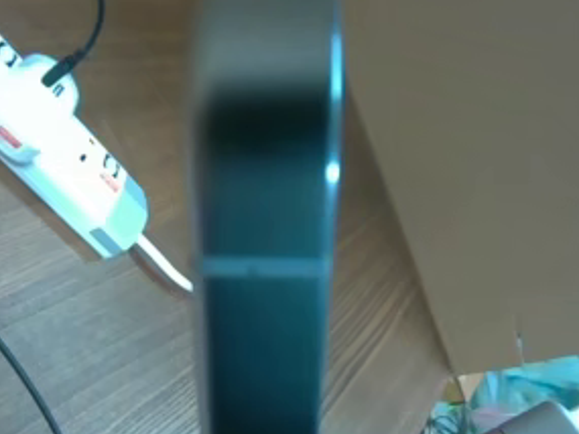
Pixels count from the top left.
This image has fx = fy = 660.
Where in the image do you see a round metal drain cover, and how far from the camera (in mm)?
I don't see the round metal drain cover anywhere in the frame.
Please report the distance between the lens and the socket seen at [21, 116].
411 millimetres
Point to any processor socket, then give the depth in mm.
The camera can't see the processor socket from here.
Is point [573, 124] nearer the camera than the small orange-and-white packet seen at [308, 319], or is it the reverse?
I can't see the small orange-and-white packet here.
